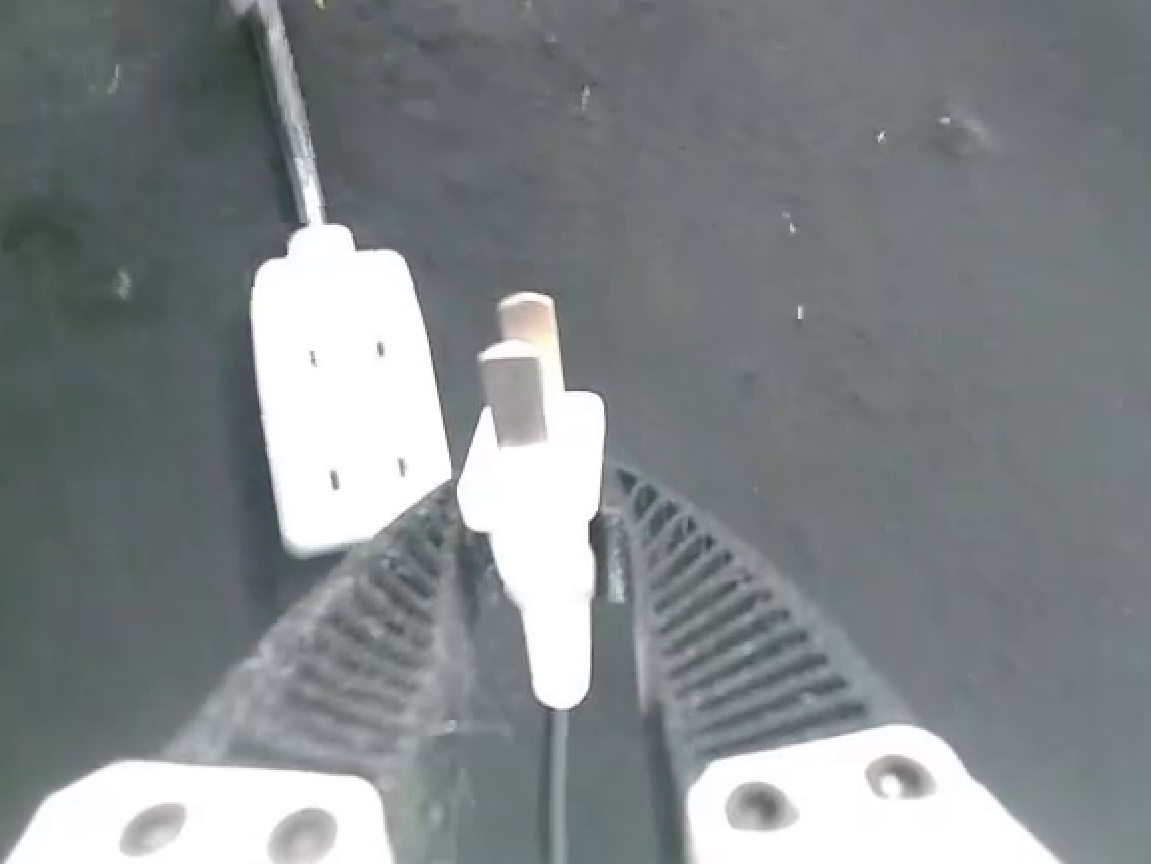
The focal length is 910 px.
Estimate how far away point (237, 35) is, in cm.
18.5
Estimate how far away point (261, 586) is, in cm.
16.8
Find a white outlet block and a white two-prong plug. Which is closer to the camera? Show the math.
White outlet block: at (339, 427), depth ≈ 16.2 cm
White two-prong plug: at (534, 452), depth ≈ 11.2 cm
Compare the depths: 11.2 < 16.2
Closer to the camera: white two-prong plug
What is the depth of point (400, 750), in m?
0.080
